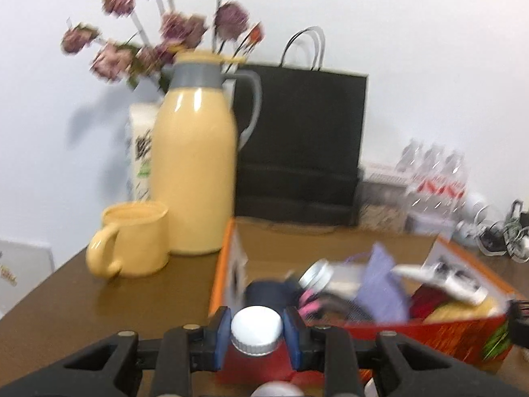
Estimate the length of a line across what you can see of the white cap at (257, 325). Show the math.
Actual span ≈ 2.4 cm
Endpoints: (257, 305), (257, 357)
Span in the image = 357 - 305 = 52 px
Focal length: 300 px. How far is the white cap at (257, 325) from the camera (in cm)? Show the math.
Distance = focal length · actual span / span in the image = 300 · 2.4 / 52 = 13.8 cm
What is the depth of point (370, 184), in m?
0.54
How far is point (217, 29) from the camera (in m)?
0.41
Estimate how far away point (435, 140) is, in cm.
62.1
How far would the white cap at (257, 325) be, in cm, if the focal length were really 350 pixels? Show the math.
Distance = focal length · actual span / span in the image = 350 · 2.4 / 52 = 16.2 cm
